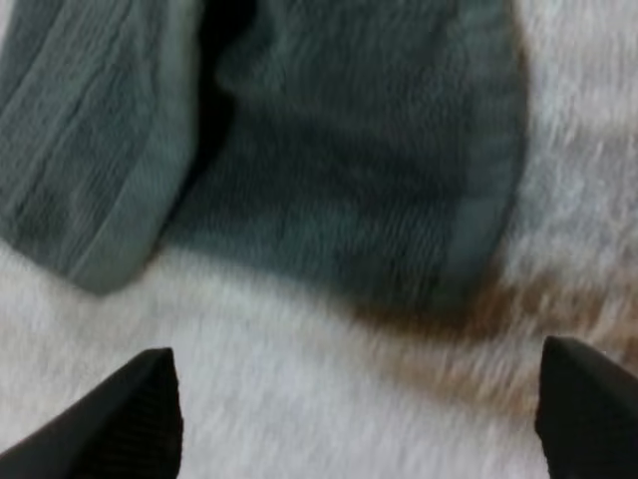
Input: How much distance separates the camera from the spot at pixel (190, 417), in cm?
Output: 21 cm
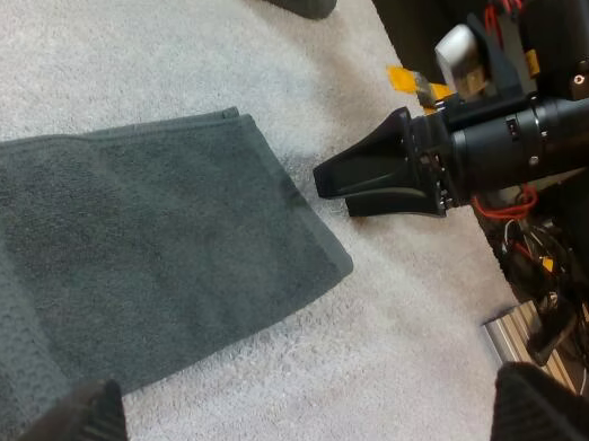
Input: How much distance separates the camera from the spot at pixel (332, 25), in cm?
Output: 63 cm
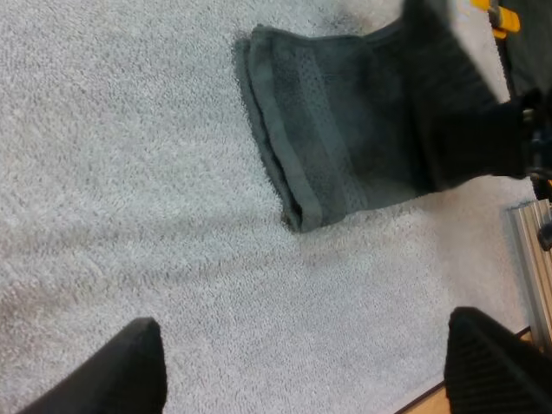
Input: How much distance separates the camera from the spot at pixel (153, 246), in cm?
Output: 29 cm
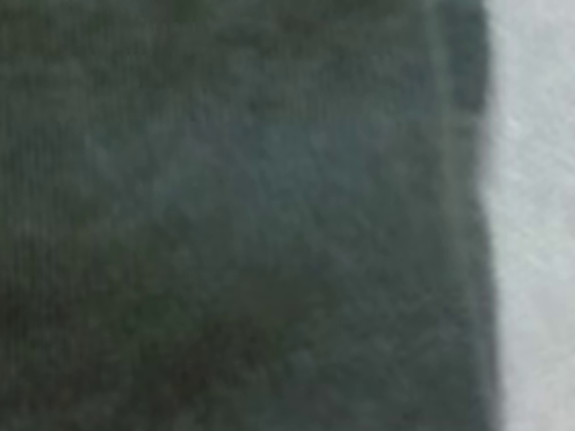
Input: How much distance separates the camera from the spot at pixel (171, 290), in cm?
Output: 29 cm
